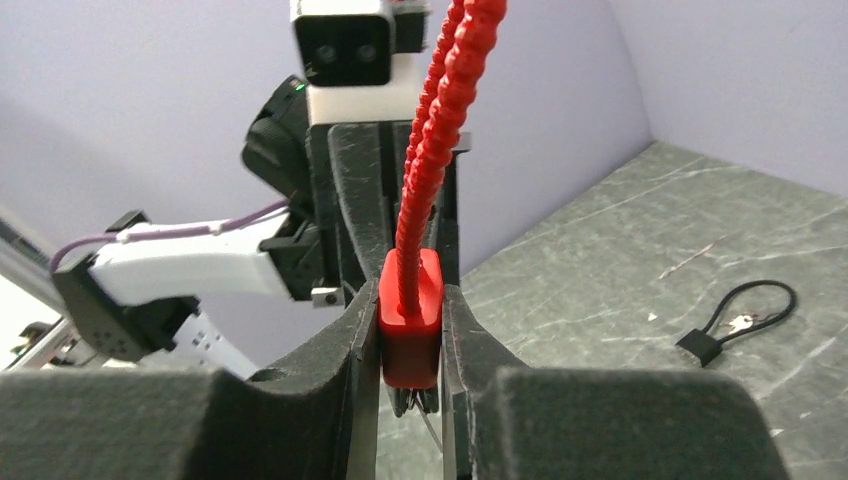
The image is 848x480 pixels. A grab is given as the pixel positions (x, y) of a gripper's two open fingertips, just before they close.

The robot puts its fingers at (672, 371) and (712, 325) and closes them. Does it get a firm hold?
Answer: Yes

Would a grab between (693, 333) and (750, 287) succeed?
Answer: No

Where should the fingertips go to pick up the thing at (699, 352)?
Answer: [[670, 336], [739, 362]]

